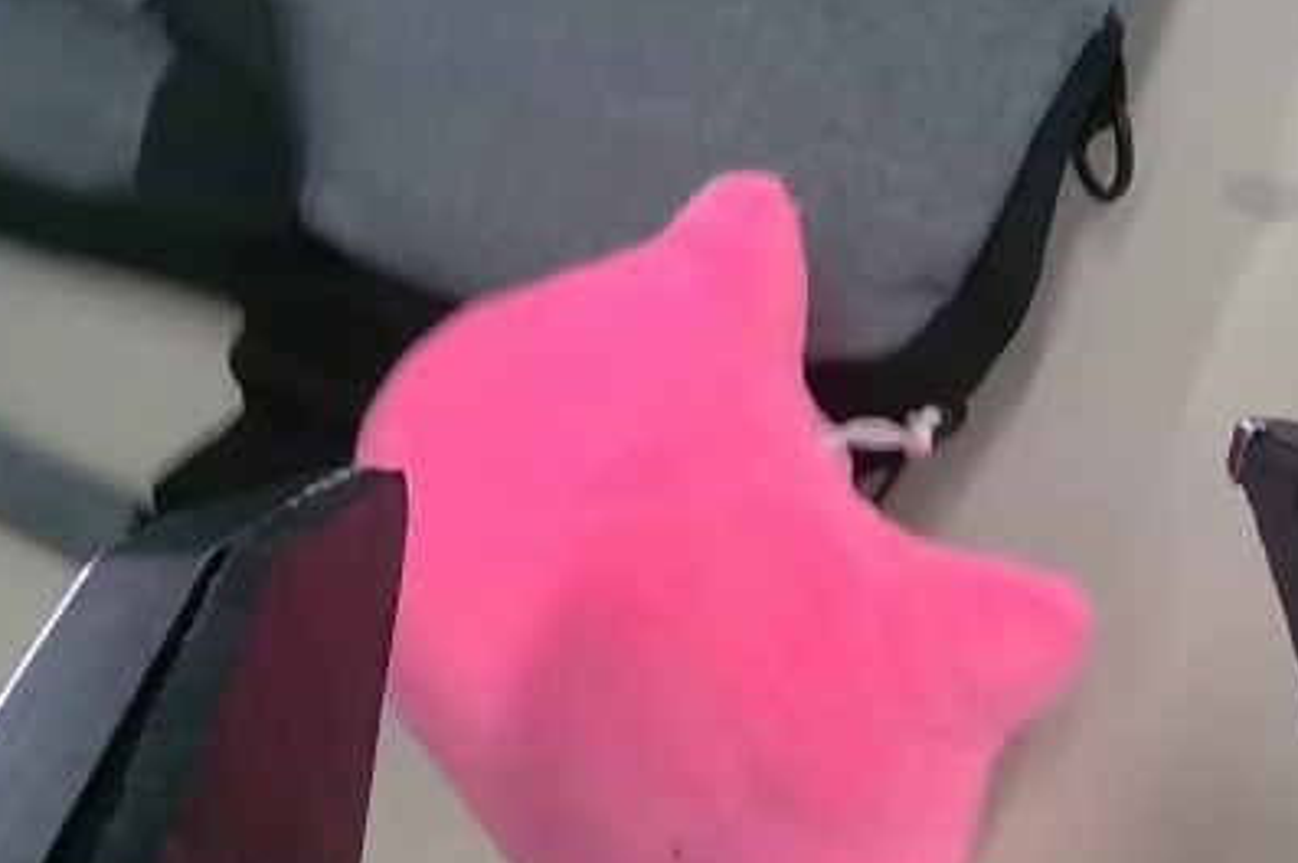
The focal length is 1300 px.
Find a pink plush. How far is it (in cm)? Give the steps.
Position in the image: (714, 697)
Opposite edges: (471, 799), (873, 507)
Size in the image = sqrt((873 - 471)^2 + (799 - 507)^2) = 497 px
Real size ≈ 5.7 cm
Depth = focal length * real size / size in the image = 1300 * 5.7 / 497 = 14.9 cm
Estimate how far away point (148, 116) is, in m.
0.254
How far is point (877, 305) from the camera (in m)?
0.195
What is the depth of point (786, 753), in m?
0.147
